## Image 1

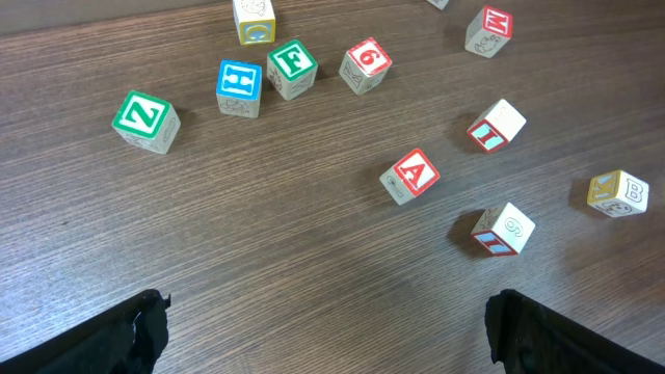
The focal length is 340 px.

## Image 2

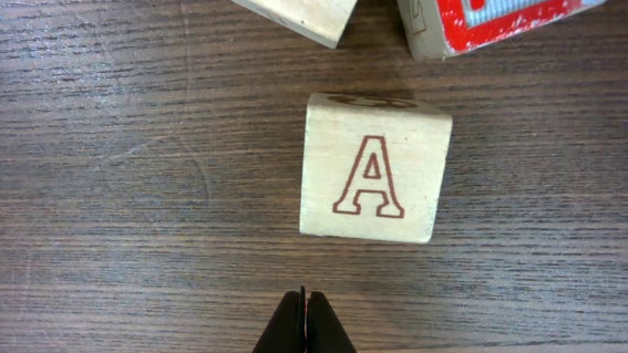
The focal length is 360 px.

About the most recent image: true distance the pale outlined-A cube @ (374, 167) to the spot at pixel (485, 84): 47 mm
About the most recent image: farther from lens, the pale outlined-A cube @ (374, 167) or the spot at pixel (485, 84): the spot at pixel (485, 84)
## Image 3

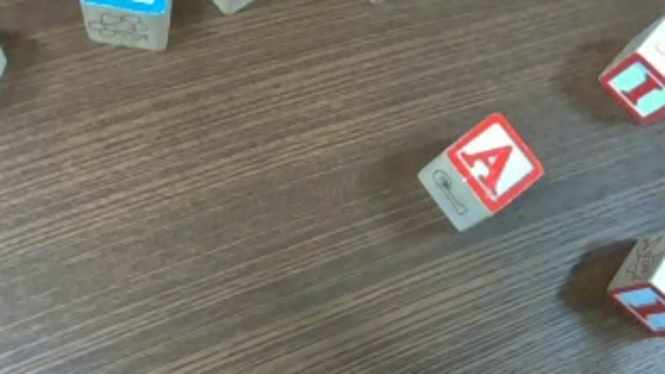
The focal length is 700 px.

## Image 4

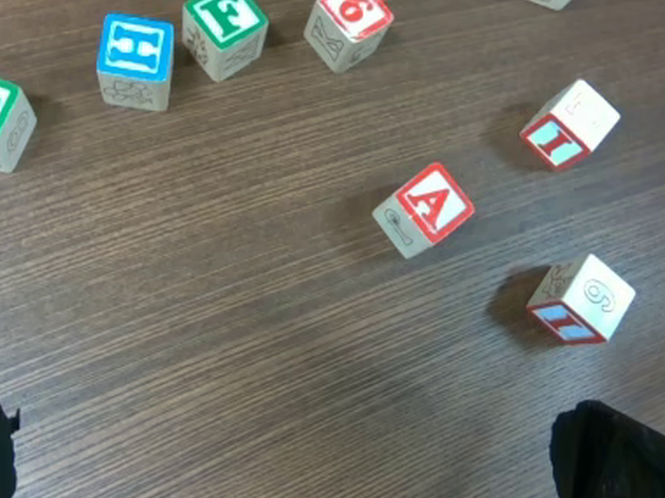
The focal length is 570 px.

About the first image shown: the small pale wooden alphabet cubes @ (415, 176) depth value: 259 mm
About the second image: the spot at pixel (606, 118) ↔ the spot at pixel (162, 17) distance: 126 mm
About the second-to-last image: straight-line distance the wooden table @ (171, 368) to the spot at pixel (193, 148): 81 mm
